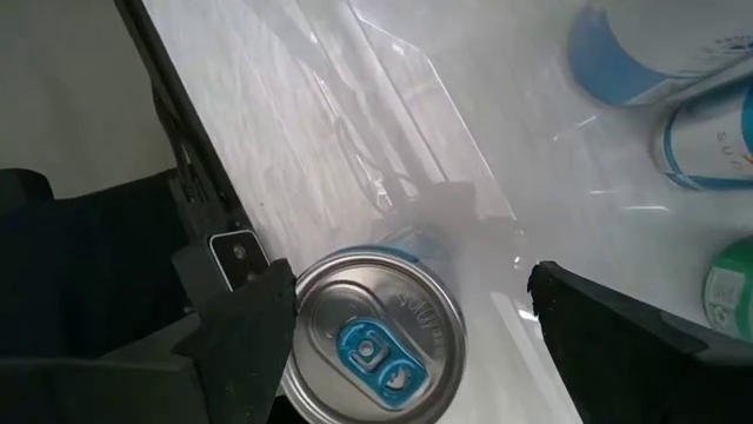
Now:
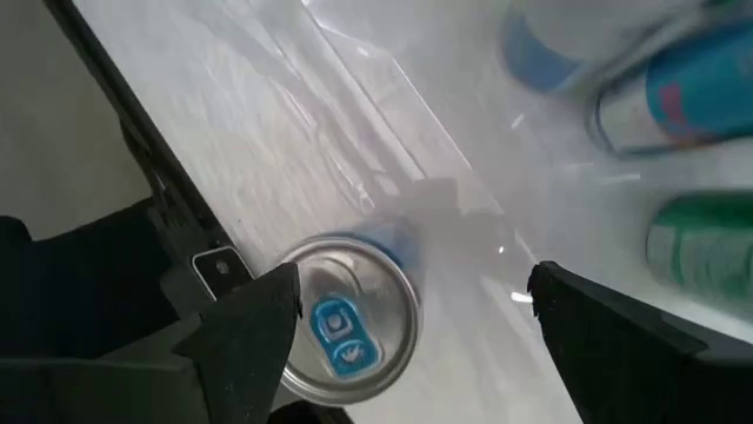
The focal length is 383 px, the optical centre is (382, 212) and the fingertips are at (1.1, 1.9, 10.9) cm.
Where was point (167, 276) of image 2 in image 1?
[182, 252]
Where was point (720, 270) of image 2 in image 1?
out of view
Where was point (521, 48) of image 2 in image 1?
[594, 52]
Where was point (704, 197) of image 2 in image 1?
out of view
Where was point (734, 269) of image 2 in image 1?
out of view
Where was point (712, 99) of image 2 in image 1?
out of view
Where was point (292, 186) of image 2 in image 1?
[315, 172]
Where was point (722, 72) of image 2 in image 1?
out of view
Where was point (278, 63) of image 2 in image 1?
[313, 49]
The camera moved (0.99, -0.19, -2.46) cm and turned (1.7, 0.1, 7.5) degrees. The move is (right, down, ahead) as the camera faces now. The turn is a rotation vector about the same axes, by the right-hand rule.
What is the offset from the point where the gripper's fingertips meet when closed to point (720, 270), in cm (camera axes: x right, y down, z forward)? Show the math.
Match in image 1: out of view, so can't triangulate
Estimated depth ≈ 15.9 cm
Right of the camera ≈ 14.2 cm
Down from the camera ≈ 2.5 cm
Offset = (right, down, depth) - fingertips = (14.2, 2.5, 15.9) - (1.1, 1.9, 10.9) = (13.1, 0.6, 5.0) cm
Between the fingers? no
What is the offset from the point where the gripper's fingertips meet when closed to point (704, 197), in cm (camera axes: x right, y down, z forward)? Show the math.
Match in image 1: out of view, so can't triangulate
Estimated depth ≈ 19.8 cm
Right of the camera ≈ 16.9 cm
Down from the camera ≈ -0.8 cm
Offset = (right, down, depth) - fingertips = (16.9, -0.8, 19.8) - (1.1, 1.9, 10.9) = (15.8, -2.7, 8.9) cm
Between the fingers? no
